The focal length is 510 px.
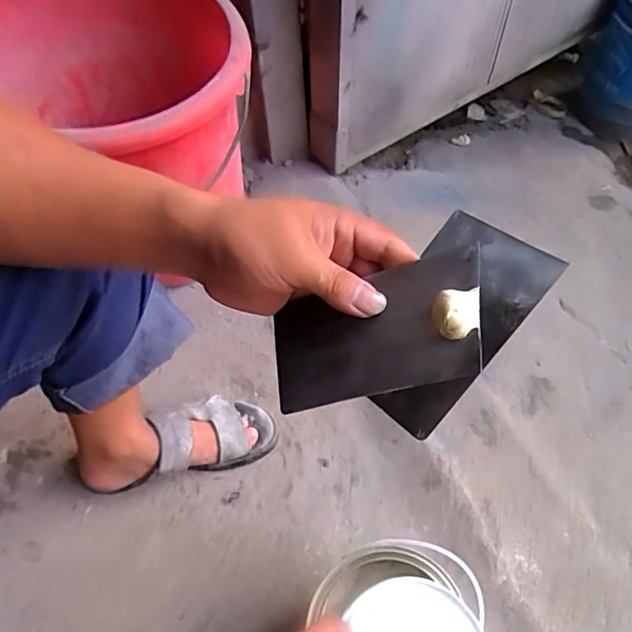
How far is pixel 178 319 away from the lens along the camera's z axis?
22.12 inches

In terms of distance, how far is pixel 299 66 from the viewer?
950mm

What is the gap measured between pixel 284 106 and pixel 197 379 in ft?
1.704

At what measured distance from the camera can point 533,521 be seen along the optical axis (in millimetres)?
663

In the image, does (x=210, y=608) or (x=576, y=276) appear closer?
(x=210, y=608)

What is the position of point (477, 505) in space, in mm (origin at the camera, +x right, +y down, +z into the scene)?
(226, 266, 673)

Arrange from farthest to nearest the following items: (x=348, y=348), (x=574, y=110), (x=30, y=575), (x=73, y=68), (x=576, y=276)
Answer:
(x=574, y=110), (x=576, y=276), (x=73, y=68), (x=30, y=575), (x=348, y=348)

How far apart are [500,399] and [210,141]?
56.0 centimetres

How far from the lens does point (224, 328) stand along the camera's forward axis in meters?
0.858

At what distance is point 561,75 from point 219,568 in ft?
5.343

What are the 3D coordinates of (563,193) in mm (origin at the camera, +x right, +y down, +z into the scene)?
(607, -296, 1224)

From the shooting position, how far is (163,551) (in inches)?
26.89

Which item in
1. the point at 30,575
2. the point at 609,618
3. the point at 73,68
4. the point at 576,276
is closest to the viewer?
the point at 609,618

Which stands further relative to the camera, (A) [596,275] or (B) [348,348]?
(A) [596,275]

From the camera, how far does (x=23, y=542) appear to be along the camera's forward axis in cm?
69.0

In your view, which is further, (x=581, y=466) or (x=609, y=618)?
(x=581, y=466)

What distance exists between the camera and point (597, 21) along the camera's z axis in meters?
1.345

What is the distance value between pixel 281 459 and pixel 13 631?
14.61 inches

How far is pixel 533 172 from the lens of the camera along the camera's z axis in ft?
4.257

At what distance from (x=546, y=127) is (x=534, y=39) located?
37.0 cm

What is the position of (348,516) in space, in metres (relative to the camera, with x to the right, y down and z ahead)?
(0.046, 0.279, 0.687)

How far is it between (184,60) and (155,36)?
0.161 feet

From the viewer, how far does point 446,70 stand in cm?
109.7
